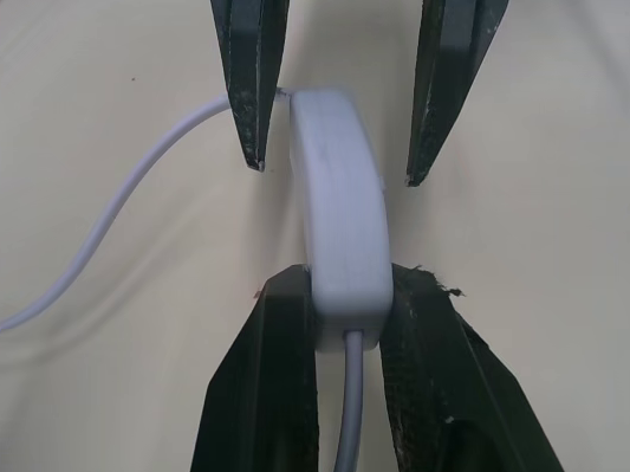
(1) which of the surface at x=525, y=426 and the surface at x=462, y=186 does the camera see from farther away
A) the surface at x=525, y=426 B) the surface at x=462, y=186
Solution: B
(2) So how far is the surface at x=489, y=252 from the surface at x=365, y=297?
A) 0.323 m B) 0.136 m C) 0.088 m D) 0.210 m
Solution: C
(3) need distance the switch seen at x=338, y=222 to the surface at x=462, y=186
A) 0.098 m B) 0.048 m C) 0.023 m D) 0.200 m
Solution: A
(4) Is the surface at x=37, y=348 out past 0.07 m from the camera?
A) No B) Yes
Solution: B
(5) In this picture, how far from the camera is the switch seen at x=338, y=222?
A) 0.046 m B) 0.082 m
Solution: B
(6) Depth reading at the surface at x=489, y=252?
A) 0.149 m B) 0.052 m C) 0.088 m
Solution: A
(7) Depth reading at the surface at x=197, y=209?
A) 0.185 m B) 0.343 m C) 0.100 m D) 0.638 m
Solution: A
